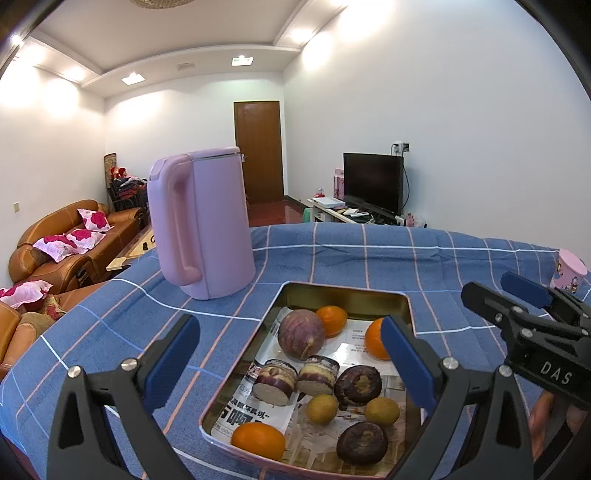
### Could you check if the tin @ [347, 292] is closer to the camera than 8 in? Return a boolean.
False

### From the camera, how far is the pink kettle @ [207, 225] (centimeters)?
28.0 cm

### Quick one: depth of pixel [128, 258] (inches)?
53.0 in

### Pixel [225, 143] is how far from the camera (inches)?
143.2 in

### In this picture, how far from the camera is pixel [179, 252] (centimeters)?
24.2 cm

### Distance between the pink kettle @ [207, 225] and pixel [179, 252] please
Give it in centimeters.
5.6 cm

